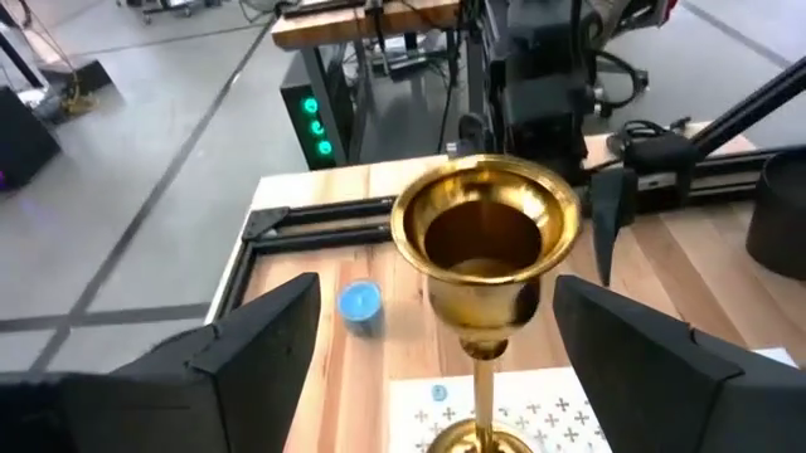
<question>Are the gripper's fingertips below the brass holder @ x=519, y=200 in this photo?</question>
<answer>Yes.</answer>
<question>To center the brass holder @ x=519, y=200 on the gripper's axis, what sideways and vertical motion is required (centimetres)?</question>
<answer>Right 2.5 centimetres and up 2.1 centimetres.</answer>
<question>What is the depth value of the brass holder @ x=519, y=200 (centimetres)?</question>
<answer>Around 12.7 centimetres.</answer>
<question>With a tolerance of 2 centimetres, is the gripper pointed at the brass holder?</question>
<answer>no</answer>
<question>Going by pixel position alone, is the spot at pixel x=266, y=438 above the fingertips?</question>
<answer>No.</answer>
